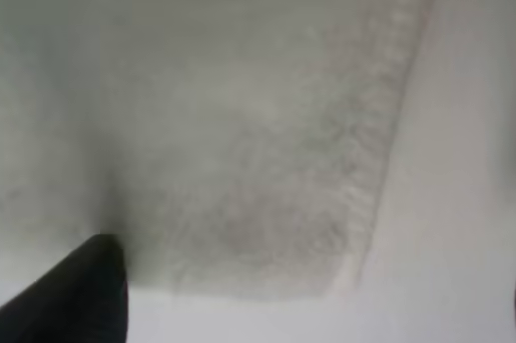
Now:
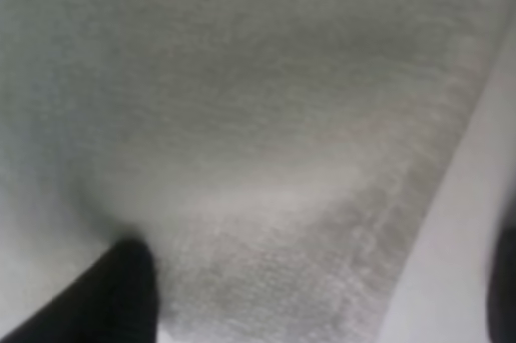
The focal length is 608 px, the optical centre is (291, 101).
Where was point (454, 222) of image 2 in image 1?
[426, 130]
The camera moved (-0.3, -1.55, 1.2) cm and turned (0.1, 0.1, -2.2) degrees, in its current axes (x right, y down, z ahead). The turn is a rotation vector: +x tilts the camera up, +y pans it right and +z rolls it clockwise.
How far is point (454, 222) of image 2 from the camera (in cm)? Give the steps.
In image 1: (426, 130)
Lens distortion: small
With the camera's turn undone = (426, 130) rotated by (-0.1, -0.1, 2.2) degrees = (424, 136)
Disparity in y = 136 − 222 = -86 px
Pixels from centre = 136 − 101 = 35 px
Depth = (focal length × move down − pixels from centre × move ahead) ÷ disparity = (608 × (-1.55) − 35 × 1.2) ÷ (-86) = (-942.4 − 42) ÷ (-86) = -984.4 ÷ (-86) = 11.4 cm
